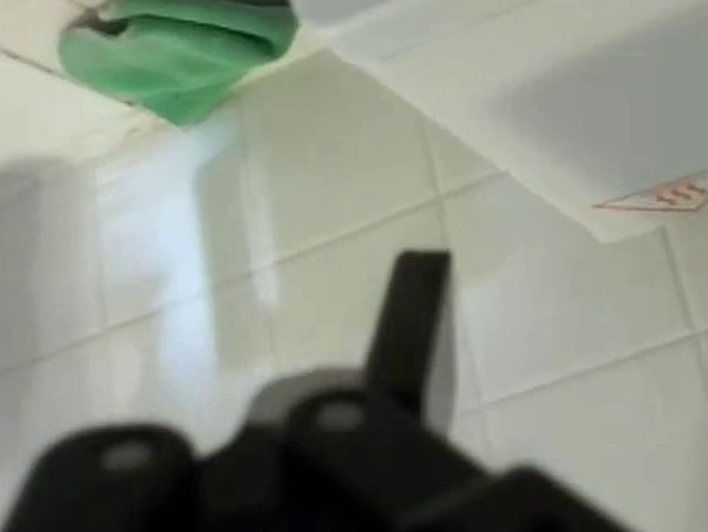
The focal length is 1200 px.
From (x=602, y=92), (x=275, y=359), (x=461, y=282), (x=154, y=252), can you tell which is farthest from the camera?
(x=154, y=252)

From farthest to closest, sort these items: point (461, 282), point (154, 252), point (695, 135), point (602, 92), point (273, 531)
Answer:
point (154, 252), point (461, 282), point (695, 135), point (602, 92), point (273, 531)

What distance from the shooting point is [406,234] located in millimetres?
633

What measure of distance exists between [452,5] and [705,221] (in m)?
0.308

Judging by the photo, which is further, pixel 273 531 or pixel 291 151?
pixel 291 151

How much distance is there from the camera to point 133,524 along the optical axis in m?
0.105

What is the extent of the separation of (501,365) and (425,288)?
17.82 inches

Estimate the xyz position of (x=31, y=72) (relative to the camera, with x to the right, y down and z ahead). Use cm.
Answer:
(-16.9, -10.5, 67.3)

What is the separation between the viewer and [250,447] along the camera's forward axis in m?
0.122

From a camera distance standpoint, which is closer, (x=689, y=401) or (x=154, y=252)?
(x=689, y=401)

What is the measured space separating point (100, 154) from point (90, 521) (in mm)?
681

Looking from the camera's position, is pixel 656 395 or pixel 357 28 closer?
pixel 357 28

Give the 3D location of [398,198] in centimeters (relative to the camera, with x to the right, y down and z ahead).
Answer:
(2.4, -3.6, 64.1)

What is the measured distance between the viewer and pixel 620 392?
0.552 metres

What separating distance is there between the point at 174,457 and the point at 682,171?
0.319 meters

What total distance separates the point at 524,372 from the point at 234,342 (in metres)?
0.176

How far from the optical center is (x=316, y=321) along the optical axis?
2.146 feet

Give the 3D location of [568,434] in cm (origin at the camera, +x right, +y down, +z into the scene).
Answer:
(10.1, 7.9, 56.3)

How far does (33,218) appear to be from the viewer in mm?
786

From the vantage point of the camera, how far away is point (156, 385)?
0.705 m

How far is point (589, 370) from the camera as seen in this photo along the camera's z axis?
1.849 ft

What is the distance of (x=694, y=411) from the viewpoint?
0.532 m
